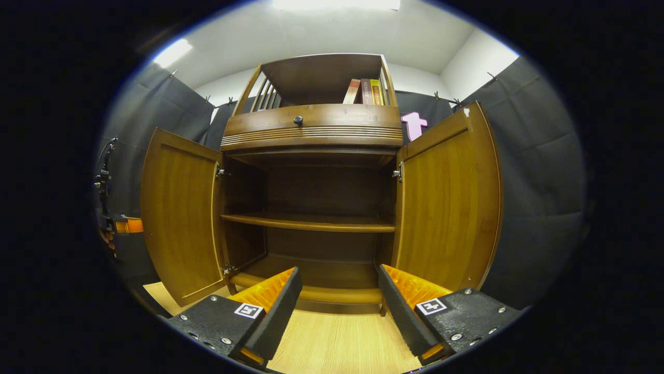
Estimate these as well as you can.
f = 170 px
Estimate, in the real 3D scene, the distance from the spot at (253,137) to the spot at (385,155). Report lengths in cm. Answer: About 39.6 cm, straight-line.
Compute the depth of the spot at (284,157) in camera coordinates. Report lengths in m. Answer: About 0.524 m.
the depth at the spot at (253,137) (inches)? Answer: That's 17.4 in.
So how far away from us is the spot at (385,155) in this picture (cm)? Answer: Around 44.3 cm.
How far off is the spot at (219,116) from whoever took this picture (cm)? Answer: 91.5 cm, roughly.
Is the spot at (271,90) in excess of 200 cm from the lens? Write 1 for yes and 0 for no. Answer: 0
